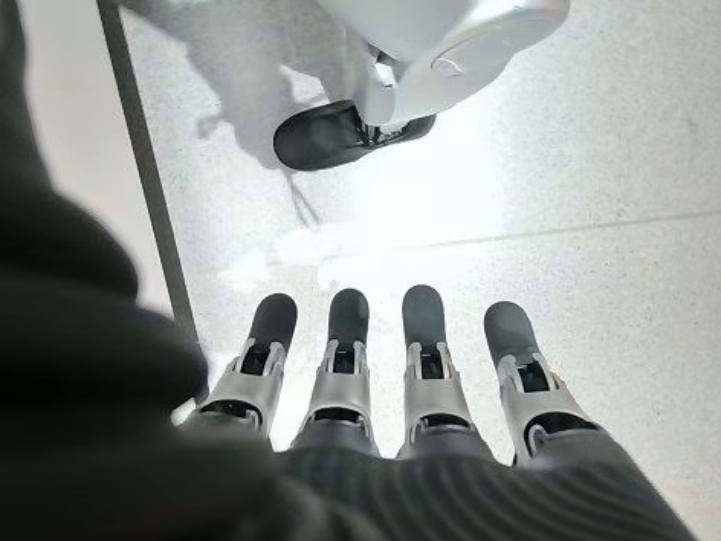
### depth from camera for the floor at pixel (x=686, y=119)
Approx. 55.2 cm

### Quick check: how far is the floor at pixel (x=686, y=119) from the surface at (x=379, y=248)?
Approx. 38.0 cm

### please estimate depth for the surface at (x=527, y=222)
Approx. 56.2 cm

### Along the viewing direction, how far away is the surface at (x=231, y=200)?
Approx. 53.4 cm

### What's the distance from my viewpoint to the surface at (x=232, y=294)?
Approx. 55.9 cm

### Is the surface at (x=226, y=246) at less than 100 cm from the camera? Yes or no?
Yes

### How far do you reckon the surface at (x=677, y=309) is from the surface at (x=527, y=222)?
Approx. 23.0 cm

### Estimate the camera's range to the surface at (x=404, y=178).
Approx. 53.6 cm

